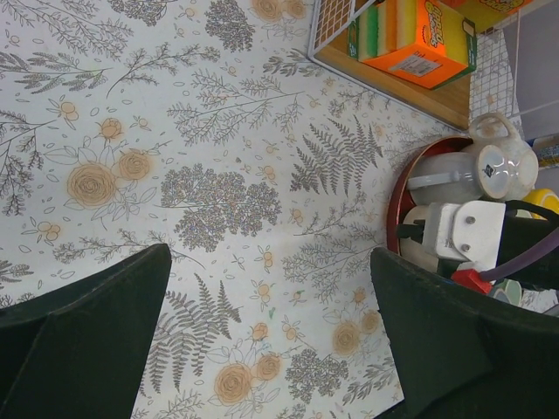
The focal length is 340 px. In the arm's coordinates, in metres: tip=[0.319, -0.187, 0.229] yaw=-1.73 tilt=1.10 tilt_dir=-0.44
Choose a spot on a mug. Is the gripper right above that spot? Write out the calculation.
Mug: pixel (463, 176)
Going straight down, the gripper lands at: (169, 260)
Error right in the image ≈ 0.328 m
Error up in the image ≈ 0.103 m
Image right, in the arm's axes = (cos(yaw), sin(yaw)) = (cos(-1.73), sin(-1.73)) = (-0.159, -0.987)
Image up, in the arm's axes = (-sin(yaw), cos(yaw)) = (0.987, -0.159)
Move = error right * image right + error up * image up = 0.328 * (-0.159, -0.987) + 0.103 * (0.987, -0.159) = (0.050, -0.340) m
Target = tip + move = (0.319, -0.187) + (0.050, -0.340) = (0.369, -0.527) m
Length of the move = sqrt(0.050^2 + (-0.340)^2) = 0.344 m
Lined up (within 0.02 m)? 0.344 >= 0.02, so no
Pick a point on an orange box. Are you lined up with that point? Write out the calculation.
Orange box: pixel (422, 63)
Going straight down, the gripper lands at: (169, 260)
Error right in the image ≈ 0.286 m
Error up in the image ≈ 0.251 m
Image right, in the arm's axes = (cos(yaw), sin(yaw)) = (cos(-1.73), sin(-1.73)) = (-0.159, -0.987)
Image up, in the arm's axes = (-sin(yaw), cos(yaw)) = (0.987, -0.159)
Move = error right * image right + error up * image up = 0.286 * (-0.159, -0.987) + 0.251 * (0.987, -0.159) = (0.202, -0.322) m
Target = tip + move = (0.319, -0.187) + (0.202, -0.322) = (0.521, -0.509) m
Length of the move = sqrt(0.202^2 + (-0.322)^2) = 0.380 m
Lined up (within 0.02 m)? 0.380 >= 0.02, so no
